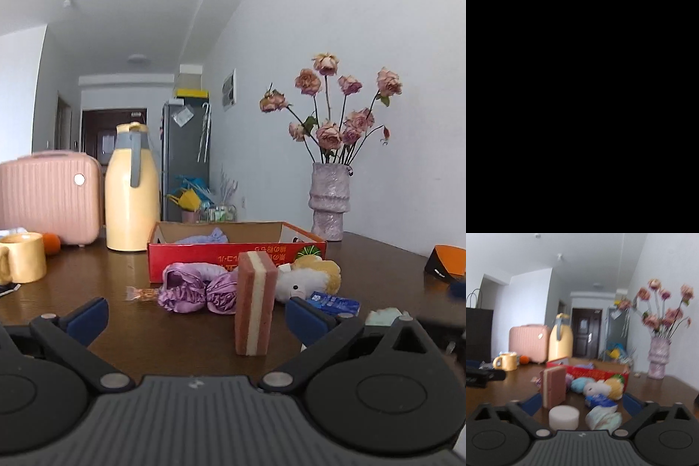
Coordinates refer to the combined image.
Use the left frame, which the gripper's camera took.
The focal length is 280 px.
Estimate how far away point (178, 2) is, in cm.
202.5
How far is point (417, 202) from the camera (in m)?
0.634
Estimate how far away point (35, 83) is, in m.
2.241
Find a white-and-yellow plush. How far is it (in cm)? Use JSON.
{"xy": [303, 279], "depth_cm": 37.5}
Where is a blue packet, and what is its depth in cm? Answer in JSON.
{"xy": [334, 303], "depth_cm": 32.9}
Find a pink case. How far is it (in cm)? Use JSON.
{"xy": [46, 195], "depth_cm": 61.9}
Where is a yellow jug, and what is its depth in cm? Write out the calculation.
Position in the image: (131, 190)
Edge pixels: (104, 188), (159, 186)
Size in the image = sqrt((159 - 104)^2 + (188 - 186)^2) = 55 px
Real size ≈ 13.3 cm
Depth = focal length * real size / size in the image = 280 * 13.3 / 55 = 67.7 cm
